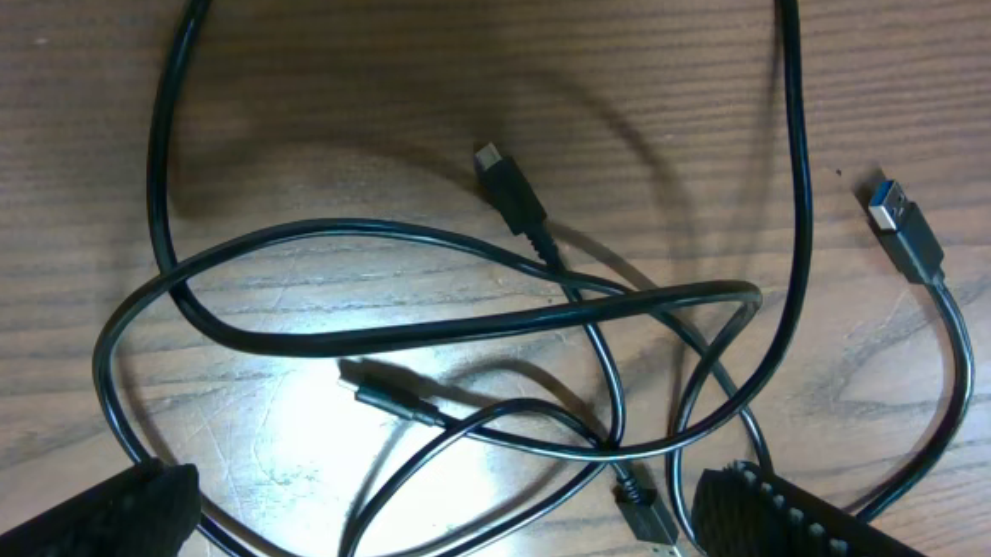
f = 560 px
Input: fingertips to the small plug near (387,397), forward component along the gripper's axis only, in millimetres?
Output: approximately 67 mm
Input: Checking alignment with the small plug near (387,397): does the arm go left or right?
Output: left
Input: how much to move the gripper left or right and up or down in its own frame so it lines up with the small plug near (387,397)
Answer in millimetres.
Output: 18 mm left, 29 mm down
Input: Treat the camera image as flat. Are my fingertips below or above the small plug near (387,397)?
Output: below
